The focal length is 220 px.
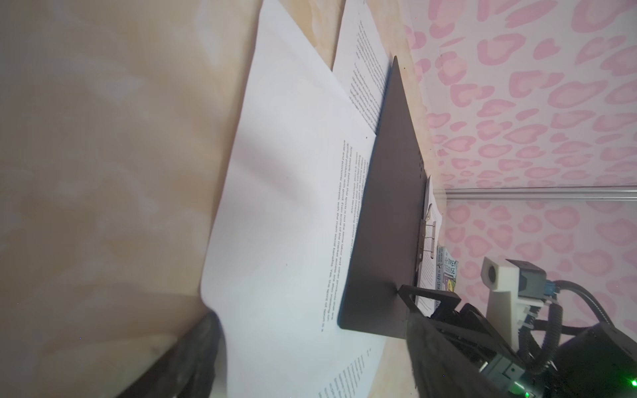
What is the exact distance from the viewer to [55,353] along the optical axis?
0.061m

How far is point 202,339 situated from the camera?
8.0 cm

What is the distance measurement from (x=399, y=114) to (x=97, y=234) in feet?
1.094

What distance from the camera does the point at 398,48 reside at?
318 millimetres

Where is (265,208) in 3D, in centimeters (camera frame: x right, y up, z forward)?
(-2.4, -0.5, 12.1)

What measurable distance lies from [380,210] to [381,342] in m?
0.150

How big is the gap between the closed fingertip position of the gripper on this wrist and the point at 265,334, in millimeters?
40

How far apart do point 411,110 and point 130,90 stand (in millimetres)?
400

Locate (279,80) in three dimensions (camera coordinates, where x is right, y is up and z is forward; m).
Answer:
(-0.018, 0.064, 0.129)

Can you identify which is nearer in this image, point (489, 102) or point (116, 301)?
point (116, 301)

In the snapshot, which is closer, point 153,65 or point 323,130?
point 153,65

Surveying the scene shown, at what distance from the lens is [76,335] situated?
0.064 metres

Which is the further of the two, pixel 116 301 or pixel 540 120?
pixel 540 120

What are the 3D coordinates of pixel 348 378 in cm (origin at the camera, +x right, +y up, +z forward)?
(3.4, -15.1, 20.0)

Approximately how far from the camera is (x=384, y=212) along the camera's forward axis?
0.266 m

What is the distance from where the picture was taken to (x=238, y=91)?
0.107 m

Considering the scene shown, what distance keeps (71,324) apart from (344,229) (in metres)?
0.160

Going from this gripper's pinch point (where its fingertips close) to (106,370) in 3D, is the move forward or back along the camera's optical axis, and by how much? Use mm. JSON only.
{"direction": "back", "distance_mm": 25}

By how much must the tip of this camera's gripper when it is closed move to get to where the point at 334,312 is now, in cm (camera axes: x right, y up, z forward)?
(2.0, -3.4, 8.4)

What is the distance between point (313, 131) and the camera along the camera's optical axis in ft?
0.509

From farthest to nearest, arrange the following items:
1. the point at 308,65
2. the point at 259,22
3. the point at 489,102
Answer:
the point at 489,102 → the point at 308,65 → the point at 259,22

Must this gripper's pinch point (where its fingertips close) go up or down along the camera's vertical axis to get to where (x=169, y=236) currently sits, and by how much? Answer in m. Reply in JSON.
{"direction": "up", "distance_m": 0.038}

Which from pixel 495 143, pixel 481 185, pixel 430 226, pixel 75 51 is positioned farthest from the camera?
pixel 481 185

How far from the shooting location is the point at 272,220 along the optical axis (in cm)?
12.4

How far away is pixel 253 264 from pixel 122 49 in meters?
0.093

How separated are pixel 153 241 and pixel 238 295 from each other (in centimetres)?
4.6

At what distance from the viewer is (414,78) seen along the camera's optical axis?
1.305 ft
